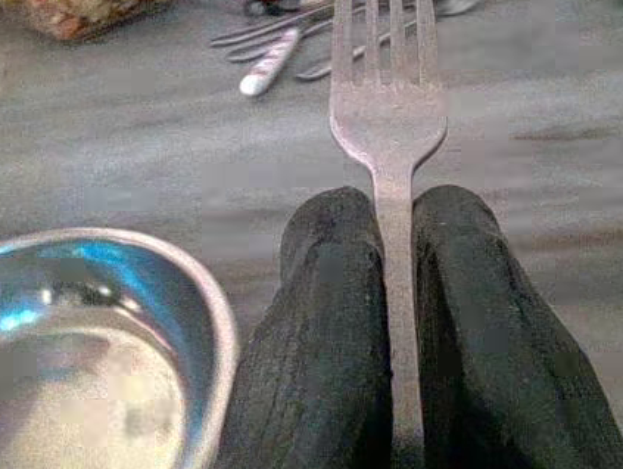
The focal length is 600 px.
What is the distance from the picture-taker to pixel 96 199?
27.8cm

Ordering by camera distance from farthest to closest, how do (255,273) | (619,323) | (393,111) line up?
(255,273) → (619,323) → (393,111)

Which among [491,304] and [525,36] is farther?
[525,36]

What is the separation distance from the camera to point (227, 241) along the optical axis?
9.49 inches

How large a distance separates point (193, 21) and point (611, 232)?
33.9cm

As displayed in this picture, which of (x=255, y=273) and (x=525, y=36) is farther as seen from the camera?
(x=525, y=36)

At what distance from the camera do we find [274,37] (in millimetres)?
396

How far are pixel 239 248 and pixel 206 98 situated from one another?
0.140 metres

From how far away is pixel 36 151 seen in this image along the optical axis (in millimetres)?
321

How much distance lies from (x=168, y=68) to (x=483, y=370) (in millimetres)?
358

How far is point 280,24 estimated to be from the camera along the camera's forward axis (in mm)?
408

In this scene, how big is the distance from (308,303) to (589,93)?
277 millimetres

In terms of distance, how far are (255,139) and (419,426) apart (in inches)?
9.43

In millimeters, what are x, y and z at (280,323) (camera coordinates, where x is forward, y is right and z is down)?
(68, -3, 10)

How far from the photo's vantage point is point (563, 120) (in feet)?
0.910

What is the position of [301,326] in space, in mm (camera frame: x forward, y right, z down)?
(66, -1, 10)

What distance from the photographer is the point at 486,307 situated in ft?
0.220

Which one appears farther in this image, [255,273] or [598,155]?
[598,155]

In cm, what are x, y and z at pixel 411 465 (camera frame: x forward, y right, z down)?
(7.3, 1.2, 2.7)

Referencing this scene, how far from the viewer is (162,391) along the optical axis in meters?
0.182

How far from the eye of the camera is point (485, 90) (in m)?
0.308

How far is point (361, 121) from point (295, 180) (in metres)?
0.151

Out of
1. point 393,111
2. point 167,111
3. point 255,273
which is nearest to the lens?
point 393,111
